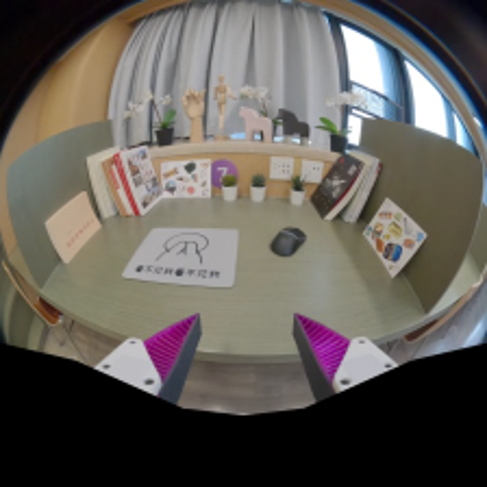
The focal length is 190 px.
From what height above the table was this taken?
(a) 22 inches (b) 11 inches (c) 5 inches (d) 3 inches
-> b
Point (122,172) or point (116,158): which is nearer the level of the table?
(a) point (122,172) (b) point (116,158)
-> a
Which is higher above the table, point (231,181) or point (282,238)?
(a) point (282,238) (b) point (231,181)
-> b
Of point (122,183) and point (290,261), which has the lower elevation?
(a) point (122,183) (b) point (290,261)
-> b
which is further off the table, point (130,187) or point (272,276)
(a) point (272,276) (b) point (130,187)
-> b
